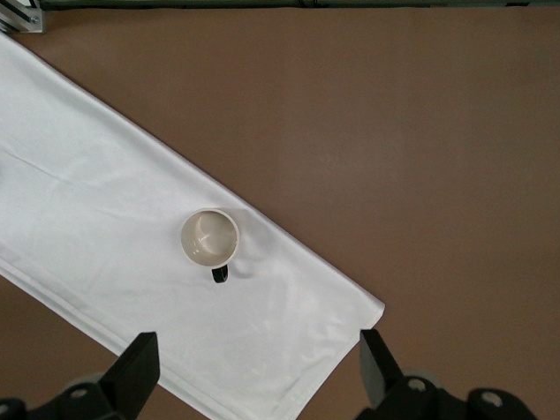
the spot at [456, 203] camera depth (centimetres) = 62
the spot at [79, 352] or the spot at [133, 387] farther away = spot at [79, 352]
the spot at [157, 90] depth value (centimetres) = 61
